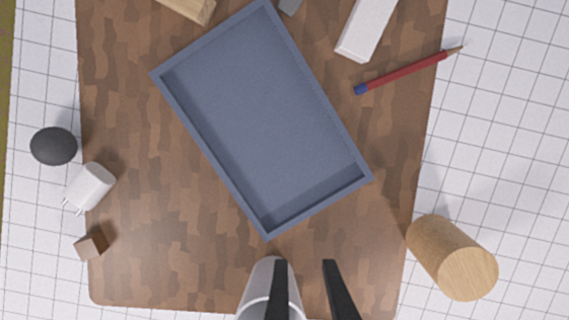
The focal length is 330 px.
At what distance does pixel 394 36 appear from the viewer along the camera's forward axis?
0.351 meters

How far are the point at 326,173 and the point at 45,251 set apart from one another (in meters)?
0.352

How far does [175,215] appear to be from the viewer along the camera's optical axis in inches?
15.40

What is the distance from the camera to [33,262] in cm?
40.3

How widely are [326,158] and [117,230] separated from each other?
0.262m

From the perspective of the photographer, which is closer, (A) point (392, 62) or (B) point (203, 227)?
(A) point (392, 62)

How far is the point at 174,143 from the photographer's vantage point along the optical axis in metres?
0.373

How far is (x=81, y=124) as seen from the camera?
367 millimetres

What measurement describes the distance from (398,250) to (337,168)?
12.9 centimetres

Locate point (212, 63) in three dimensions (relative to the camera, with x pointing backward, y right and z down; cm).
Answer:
(-35.2, -7.7, -10.3)

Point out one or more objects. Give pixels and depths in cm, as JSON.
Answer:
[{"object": "cup", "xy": [261, 292], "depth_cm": 31.8}, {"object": "block", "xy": [370, 15], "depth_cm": 31.5}, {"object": "tray", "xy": [263, 120], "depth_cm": 36.5}, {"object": "charger", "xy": [88, 186], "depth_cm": 35.5}, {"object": "cylinder", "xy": [451, 258], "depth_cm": 31.5}, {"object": "pencil", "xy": [406, 70], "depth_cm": 34.9}]

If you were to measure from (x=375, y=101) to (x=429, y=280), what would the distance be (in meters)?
0.232

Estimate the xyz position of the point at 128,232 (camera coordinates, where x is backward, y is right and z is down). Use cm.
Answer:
(-39.5, -18.7, 8.7)

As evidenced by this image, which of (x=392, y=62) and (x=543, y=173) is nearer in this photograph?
(x=392, y=62)

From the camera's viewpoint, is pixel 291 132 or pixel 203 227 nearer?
pixel 291 132

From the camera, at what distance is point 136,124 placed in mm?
368

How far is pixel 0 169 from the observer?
1.295m

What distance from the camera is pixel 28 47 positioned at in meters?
0.350
